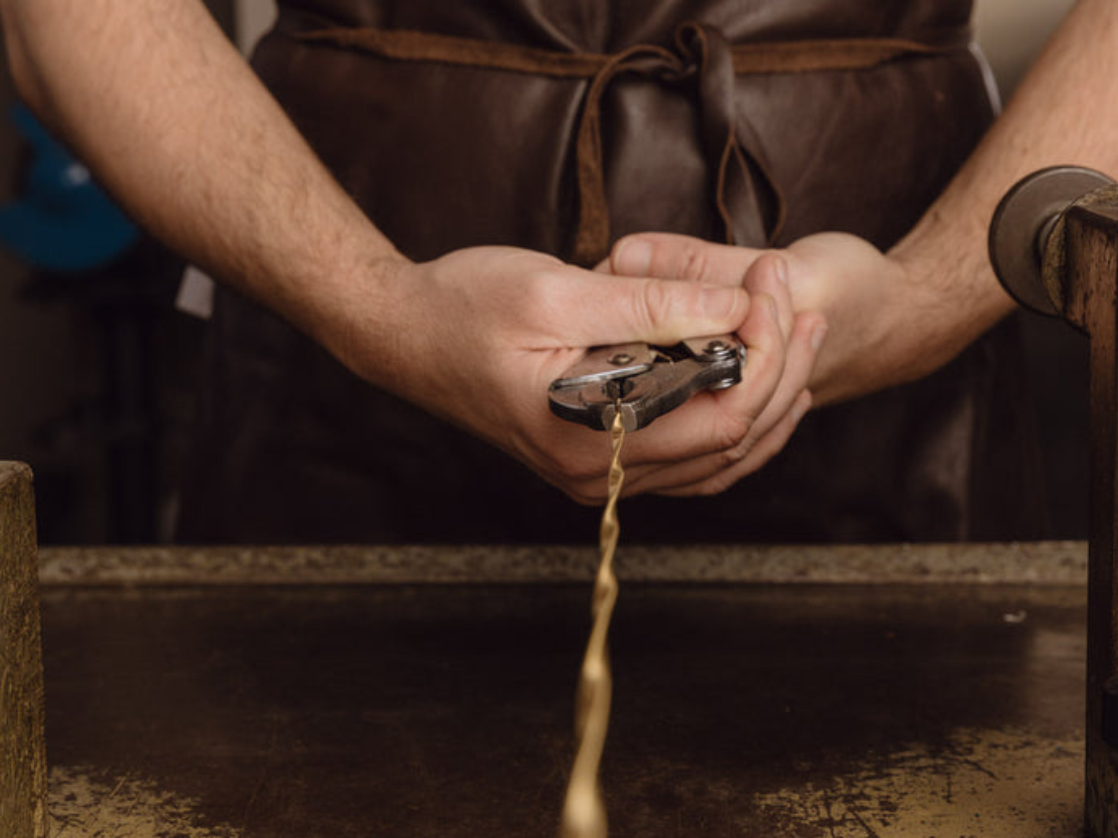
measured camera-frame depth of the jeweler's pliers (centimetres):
102.5
